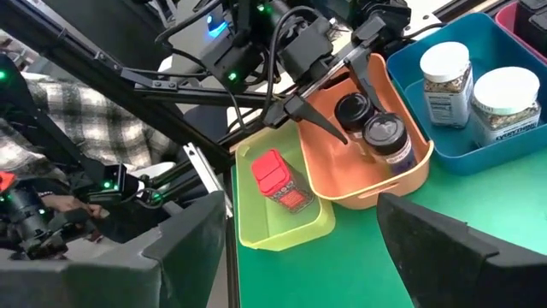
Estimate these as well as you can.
* **camera-to-spot at column 451, row 204 distance:** 12.7 inches
* **the spot at column 342, row 253 depth (from camera):** 14.3 inches
* **the spot at column 168, row 290 camera range:** 2.4 inches
* **the spot at column 239, row 192 camera range:** 17.0 inches
* **shallower of the spot at column 328, row 133 and the spot at column 434, row 263:** the spot at column 434, row 263
* **the spot at column 494, row 265 depth from viewpoint:** 2.2 inches
* **straight-line distance the spot at column 342, row 253 to the spot at column 168, row 290:** 13.2 inches
* **d(the spot at column 434, row 263, the spot at column 328, row 133):** 15.5 inches
